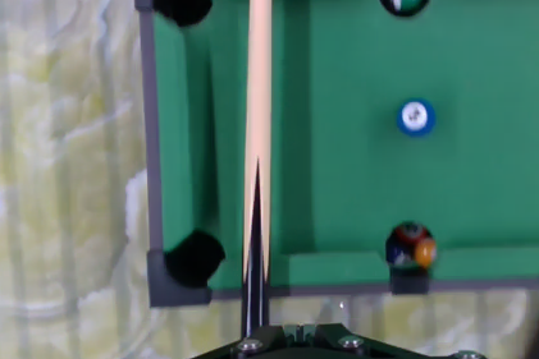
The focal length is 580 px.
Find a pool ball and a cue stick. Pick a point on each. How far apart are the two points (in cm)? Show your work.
Pool ball: pixel (418, 115), depth ≈ 35.8 cm
Cue stick: pixel (257, 95), depth ≈ 35.1 cm
Gap across the image ≈ 9.9 cm
Depth gap = 35.8 − 35.1 = 0.7 cm
Distance = √(gap across the image² + depth gap²) = √(9.9² + 0.7²) = 9.9 cm
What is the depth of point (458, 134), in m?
0.380
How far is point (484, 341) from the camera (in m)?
0.443
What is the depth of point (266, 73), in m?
0.352
